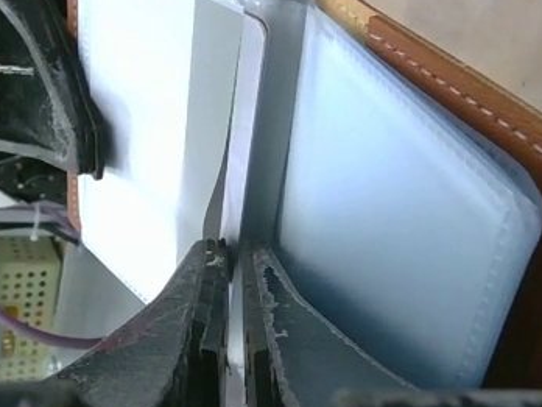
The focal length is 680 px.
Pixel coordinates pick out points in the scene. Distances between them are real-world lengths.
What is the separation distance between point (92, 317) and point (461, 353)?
692mm

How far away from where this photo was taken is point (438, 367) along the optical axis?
0.099 metres

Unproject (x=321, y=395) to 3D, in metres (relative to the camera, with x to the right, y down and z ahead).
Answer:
(0.005, 0.020, 0.072)

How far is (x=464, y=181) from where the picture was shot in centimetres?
8.8

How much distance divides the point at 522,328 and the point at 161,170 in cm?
8.9

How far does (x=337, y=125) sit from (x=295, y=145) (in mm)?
14

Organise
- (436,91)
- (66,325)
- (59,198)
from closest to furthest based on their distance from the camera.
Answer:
(436,91) < (59,198) < (66,325)

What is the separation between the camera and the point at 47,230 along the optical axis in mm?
831

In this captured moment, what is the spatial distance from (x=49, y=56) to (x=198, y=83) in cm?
5.6

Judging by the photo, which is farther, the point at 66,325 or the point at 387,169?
the point at 66,325

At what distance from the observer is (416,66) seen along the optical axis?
0.095m

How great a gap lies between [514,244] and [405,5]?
0.787ft

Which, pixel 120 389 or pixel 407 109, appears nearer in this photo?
pixel 120 389

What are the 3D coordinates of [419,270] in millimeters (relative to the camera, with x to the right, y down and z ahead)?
(21, 10, 99)

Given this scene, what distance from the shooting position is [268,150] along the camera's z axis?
0.414 ft

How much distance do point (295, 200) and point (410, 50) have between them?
40 mm

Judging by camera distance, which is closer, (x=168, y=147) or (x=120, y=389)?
(x=120, y=389)

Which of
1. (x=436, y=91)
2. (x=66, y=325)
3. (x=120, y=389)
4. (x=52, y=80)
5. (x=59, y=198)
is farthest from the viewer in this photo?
(x=66, y=325)

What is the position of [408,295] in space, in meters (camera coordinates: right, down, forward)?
(0.020, 0.013, 0.102)

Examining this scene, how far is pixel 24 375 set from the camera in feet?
2.957

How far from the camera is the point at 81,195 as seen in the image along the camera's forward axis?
0.189m

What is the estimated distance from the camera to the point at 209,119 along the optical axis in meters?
0.134

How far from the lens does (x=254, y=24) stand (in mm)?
116
